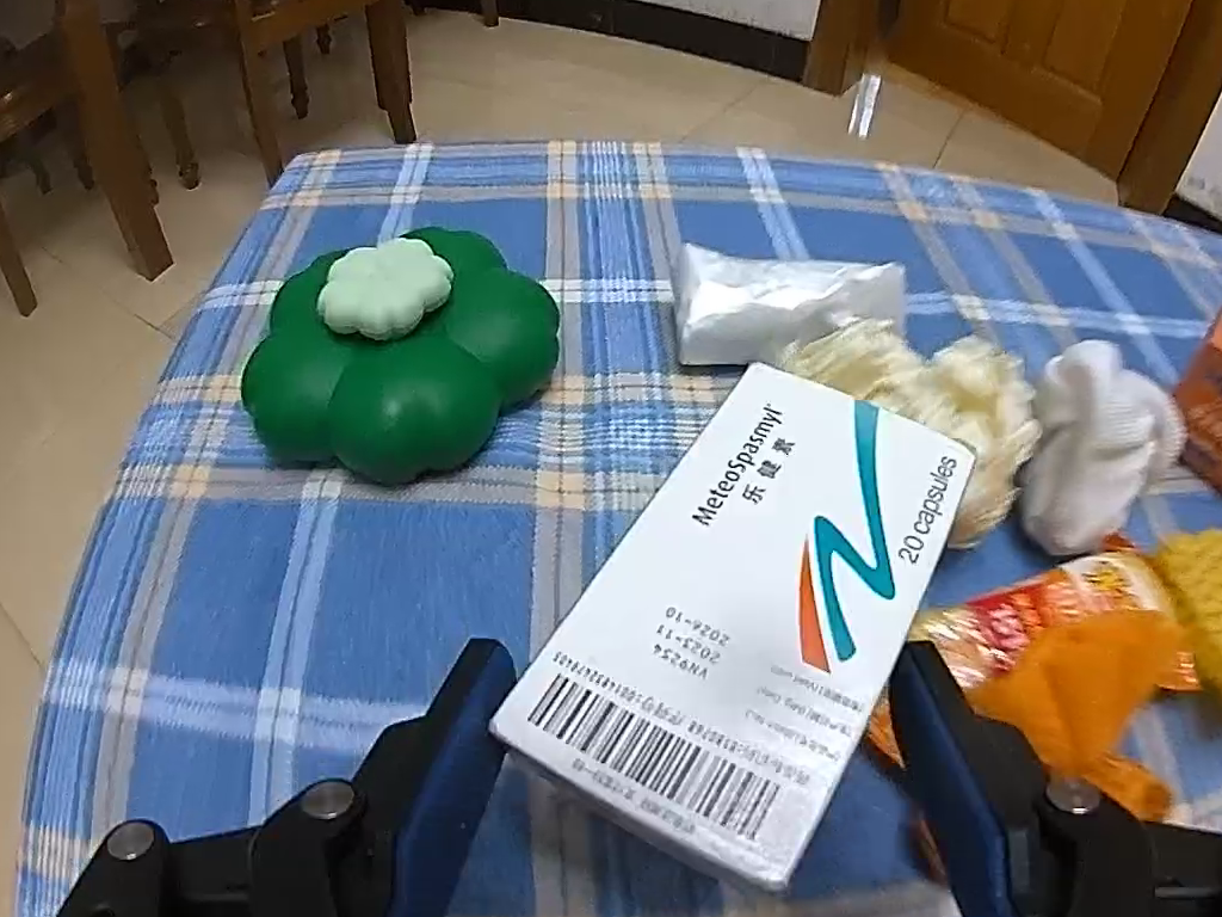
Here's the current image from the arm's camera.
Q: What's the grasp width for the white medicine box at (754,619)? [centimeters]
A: Looks like 4.8 centimeters.
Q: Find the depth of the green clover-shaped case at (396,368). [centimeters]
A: It's roughly 18.0 centimeters from the lens.
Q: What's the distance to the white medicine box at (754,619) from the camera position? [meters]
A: It's 0.112 meters away.
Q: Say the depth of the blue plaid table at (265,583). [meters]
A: Close to 0.163 meters.
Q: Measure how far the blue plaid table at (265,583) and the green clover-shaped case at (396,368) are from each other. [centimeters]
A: About 6.7 centimeters apart.
